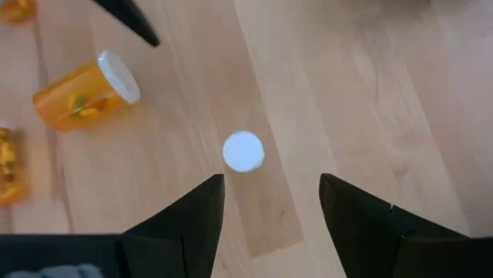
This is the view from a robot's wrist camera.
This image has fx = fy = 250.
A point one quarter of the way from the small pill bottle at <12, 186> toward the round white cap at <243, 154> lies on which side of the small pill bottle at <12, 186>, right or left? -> right
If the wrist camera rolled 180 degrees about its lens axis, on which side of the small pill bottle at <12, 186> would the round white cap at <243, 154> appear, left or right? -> left
